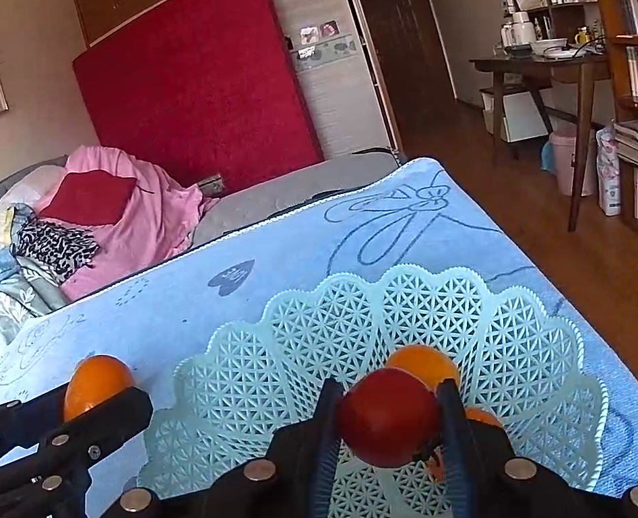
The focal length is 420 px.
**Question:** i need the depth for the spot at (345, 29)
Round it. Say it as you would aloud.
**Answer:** ten feet

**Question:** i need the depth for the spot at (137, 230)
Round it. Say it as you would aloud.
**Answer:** six feet

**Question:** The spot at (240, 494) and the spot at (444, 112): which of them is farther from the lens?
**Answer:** the spot at (444, 112)

